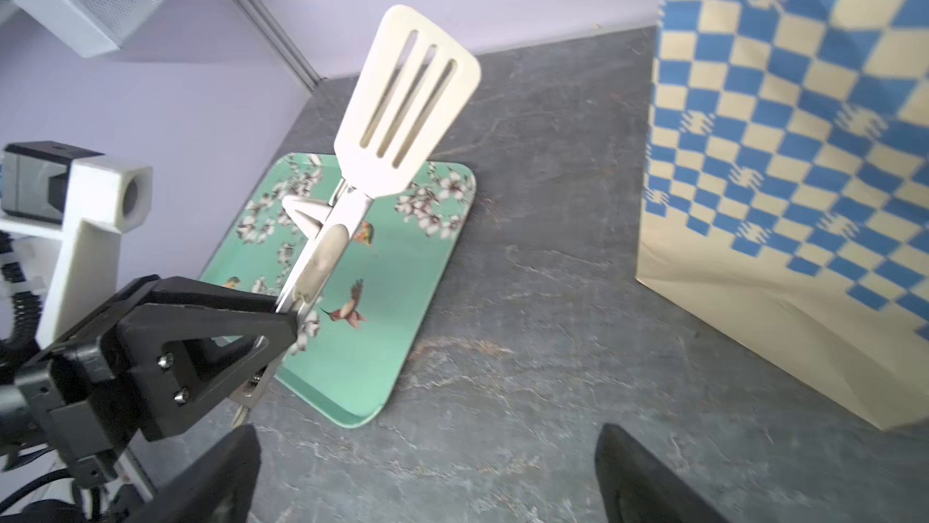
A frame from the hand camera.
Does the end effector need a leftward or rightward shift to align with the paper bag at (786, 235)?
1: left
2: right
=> 2
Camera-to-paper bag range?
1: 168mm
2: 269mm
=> 1
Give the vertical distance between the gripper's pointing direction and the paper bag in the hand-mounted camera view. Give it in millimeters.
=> Up 15mm.
